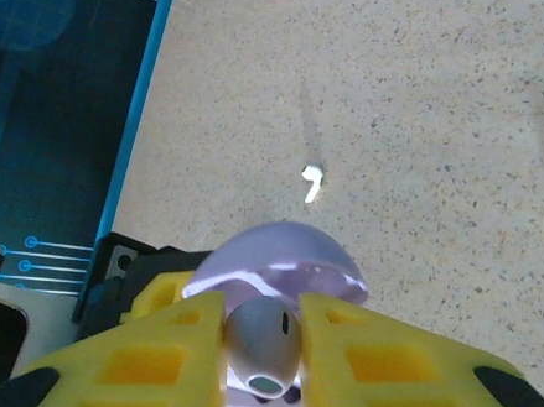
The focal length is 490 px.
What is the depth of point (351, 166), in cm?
36.8
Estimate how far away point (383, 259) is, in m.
0.32
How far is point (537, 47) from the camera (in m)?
0.28
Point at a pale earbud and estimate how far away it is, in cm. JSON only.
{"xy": [260, 329], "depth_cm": 8.4}
